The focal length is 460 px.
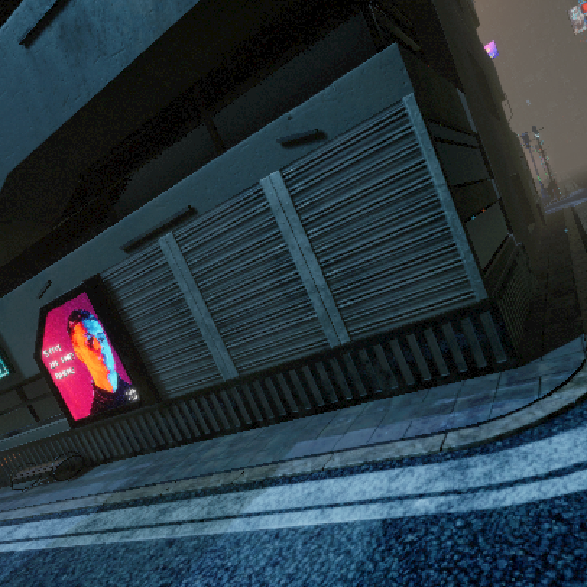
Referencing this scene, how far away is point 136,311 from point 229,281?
187 cm

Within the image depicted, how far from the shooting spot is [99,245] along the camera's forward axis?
291 inches

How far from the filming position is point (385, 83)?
4755 millimetres

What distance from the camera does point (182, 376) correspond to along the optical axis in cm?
717

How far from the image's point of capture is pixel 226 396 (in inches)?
269

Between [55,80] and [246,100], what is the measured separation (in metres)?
2.55

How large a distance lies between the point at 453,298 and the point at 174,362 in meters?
4.33

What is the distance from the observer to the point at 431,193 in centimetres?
471

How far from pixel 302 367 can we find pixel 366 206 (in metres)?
2.26

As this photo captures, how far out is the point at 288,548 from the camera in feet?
11.1

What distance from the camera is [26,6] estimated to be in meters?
6.86

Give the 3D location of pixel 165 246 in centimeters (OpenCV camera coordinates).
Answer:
(-172, -61, 667)

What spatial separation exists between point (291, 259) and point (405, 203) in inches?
61.9

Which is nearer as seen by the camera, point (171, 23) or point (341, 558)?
point (341, 558)

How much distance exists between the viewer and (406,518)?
3.09 m

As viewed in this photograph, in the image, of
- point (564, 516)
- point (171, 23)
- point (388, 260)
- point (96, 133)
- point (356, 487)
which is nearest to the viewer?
point (564, 516)

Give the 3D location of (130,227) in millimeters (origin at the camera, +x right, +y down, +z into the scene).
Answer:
(-2264, -899, 6974)

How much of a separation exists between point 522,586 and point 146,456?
6995 mm

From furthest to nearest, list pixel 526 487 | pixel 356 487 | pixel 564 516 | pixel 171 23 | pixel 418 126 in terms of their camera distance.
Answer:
pixel 171 23 → pixel 418 126 → pixel 356 487 → pixel 526 487 → pixel 564 516

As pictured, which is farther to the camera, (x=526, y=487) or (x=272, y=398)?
(x=272, y=398)

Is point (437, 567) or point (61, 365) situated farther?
point (61, 365)

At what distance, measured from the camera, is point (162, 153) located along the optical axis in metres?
8.10

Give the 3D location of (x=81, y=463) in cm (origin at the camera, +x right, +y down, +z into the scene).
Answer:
(-402, 331, 915)
